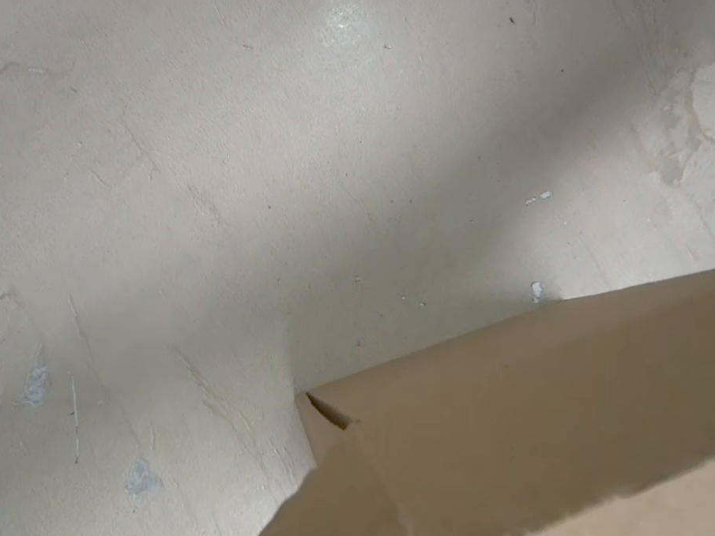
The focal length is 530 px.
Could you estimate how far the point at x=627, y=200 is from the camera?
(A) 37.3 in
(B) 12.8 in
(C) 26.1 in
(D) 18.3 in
(B) 12.8 in
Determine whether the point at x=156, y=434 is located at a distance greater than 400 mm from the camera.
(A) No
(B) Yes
(A) No
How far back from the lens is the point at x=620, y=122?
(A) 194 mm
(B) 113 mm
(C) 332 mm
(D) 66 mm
(C) 332 mm
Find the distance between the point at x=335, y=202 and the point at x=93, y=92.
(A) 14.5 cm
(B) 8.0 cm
(A) 14.5 cm
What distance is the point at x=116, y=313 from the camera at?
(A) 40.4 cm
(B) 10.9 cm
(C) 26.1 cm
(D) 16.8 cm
(C) 26.1 cm
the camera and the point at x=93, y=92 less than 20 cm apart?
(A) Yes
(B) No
(B) No
